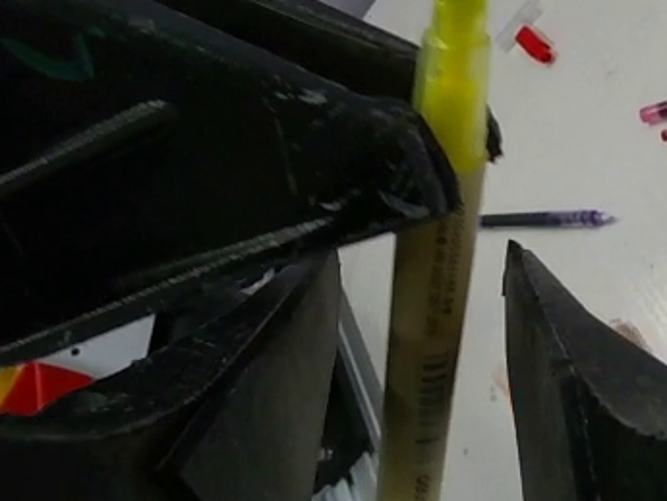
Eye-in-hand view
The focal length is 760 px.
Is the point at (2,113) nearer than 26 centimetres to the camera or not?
Yes.
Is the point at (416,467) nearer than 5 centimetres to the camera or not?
No.
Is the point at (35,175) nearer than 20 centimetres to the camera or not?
Yes.
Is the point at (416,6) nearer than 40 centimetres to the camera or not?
No.
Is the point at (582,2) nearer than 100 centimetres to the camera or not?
Yes.
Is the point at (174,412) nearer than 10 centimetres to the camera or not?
Yes.
